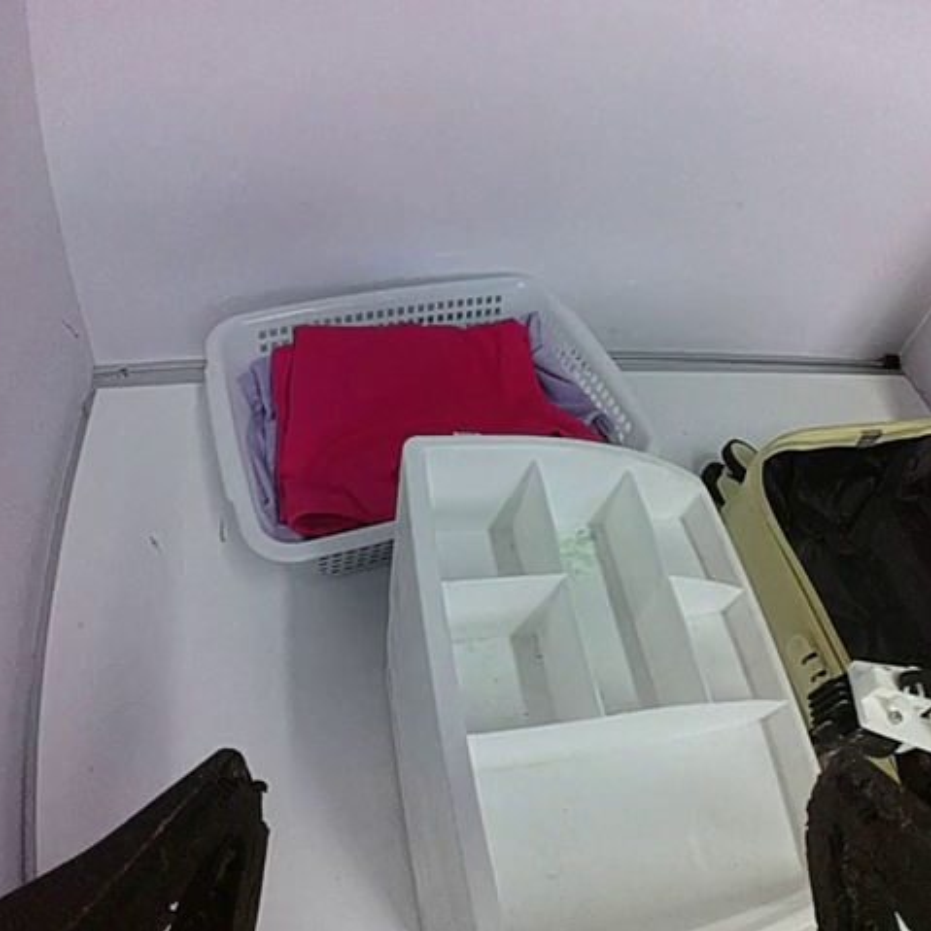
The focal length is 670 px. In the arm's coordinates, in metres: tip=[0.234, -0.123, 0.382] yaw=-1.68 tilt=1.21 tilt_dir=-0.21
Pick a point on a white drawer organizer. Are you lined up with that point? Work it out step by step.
White drawer organizer: pixel (609, 768)
Going straight down, the gripper lands at: (405, 916)
Gap right in the image: about 0.070 m
Gap up in the image: about 0.056 m
Image right, in the arm's axes = (cos(yaw), sin(yaw)) = (cos(-1.68), sin(-1.68)) = (-0.109, -0.994)
Image up, in the arm's axes = (-sin(yaw), cos(yaw)) = (0.994, -0.109)
Move = gap right * image right + gap up * image up = 0.070 * (-0.109, -0.994) + 0.056 * (0.994, -0.109) = (0.048, -0.076) m
New position = tip + move = (0.234, -0.123) + (0.048, -0.076) = (0.282, -0.199) m
Length of the move = sqrt(0.048^2 + (-0.076)^2) = 0.090 m
Lined up (within 0.02 m)? 0.090 >= 0.02, so no
